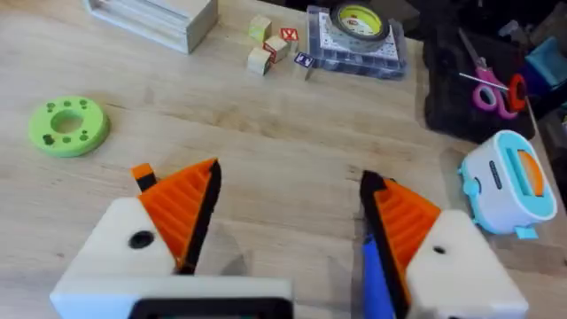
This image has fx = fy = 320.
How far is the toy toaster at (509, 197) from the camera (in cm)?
42.7
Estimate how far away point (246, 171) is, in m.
0.46
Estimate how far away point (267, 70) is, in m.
0.56
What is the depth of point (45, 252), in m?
0.36
